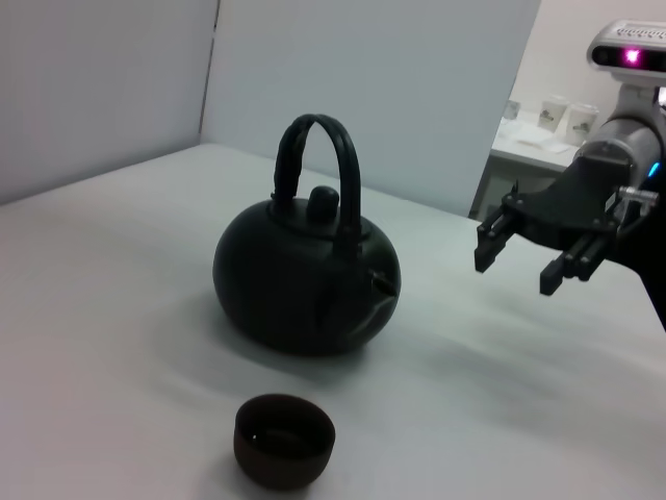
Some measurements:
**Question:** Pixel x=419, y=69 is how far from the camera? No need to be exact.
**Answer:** Looks like 82 cm.

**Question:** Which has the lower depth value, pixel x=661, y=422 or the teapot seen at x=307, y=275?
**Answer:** The teapot seen at x=307, y=275 sits closer.

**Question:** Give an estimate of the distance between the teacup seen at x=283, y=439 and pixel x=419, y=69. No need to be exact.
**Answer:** Straight line: 59 cm.

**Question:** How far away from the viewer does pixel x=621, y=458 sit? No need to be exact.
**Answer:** About 41 cm.

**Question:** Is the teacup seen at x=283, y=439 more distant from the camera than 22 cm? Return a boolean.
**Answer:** true

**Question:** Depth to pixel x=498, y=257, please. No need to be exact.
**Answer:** Somewhere near 72 cm.

